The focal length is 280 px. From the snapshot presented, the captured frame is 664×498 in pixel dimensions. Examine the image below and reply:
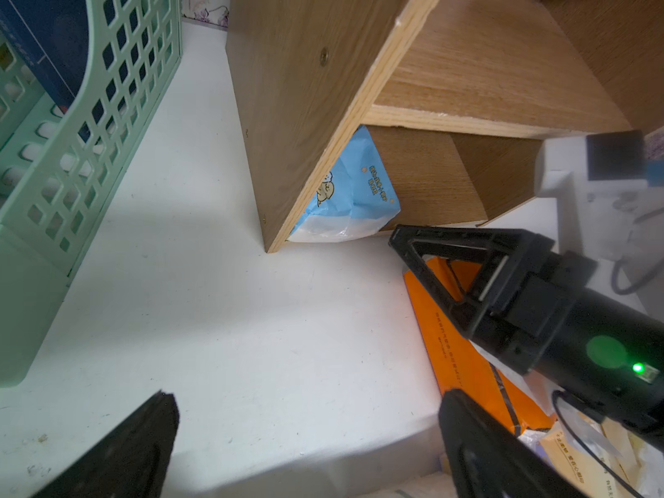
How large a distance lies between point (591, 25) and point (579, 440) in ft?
1.160

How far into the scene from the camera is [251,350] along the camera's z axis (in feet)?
0.763

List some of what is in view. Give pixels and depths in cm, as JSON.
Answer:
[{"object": "orange pack", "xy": [456, 357], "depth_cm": 27.4}]

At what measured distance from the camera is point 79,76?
19.7 centimetres

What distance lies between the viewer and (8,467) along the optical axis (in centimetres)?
15.2

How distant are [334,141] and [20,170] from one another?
255mm

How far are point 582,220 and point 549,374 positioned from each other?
0.090 m

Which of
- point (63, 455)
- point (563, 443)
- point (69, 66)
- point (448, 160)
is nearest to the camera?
point (63, 455)

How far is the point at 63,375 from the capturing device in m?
0.176

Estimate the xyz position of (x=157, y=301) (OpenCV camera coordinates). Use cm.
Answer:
(-14.1, 4.0, 21.4)

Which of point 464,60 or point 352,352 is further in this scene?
point 352,352

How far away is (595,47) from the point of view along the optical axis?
0.296 meters

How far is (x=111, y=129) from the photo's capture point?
0.207m

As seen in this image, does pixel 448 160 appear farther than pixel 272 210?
Yes

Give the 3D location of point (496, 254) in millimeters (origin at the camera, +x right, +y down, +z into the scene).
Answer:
(100, 3, 180)

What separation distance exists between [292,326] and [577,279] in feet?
0.652

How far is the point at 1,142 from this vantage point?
196mm

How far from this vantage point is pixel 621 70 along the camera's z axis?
0.285 m
